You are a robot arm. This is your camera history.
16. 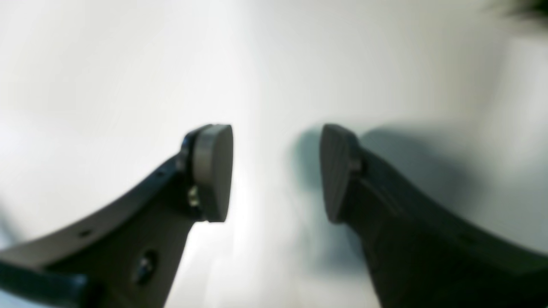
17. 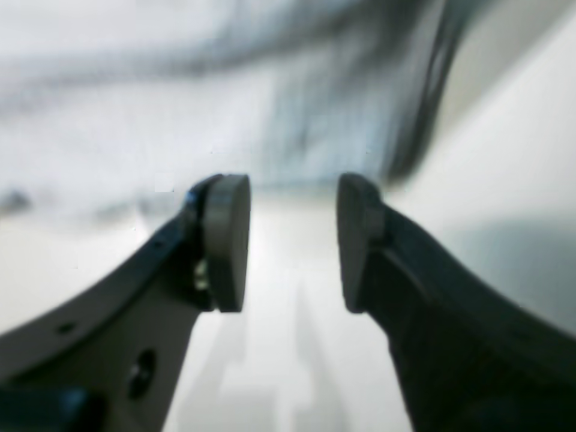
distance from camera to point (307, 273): 22.7 cm
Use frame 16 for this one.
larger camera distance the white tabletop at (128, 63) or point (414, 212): the white tabletop at (128, 63)
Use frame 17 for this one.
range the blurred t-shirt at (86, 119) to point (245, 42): 16.2 cm
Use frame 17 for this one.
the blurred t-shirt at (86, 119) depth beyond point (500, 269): 10.5 cm
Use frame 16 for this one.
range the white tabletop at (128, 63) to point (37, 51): 11.1 cm
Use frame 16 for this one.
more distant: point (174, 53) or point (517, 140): point (174, 53)
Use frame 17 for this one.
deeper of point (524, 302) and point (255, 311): point (255, 311)
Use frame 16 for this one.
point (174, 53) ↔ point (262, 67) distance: 7.9 cm
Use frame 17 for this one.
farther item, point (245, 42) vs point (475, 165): point (245, 42)
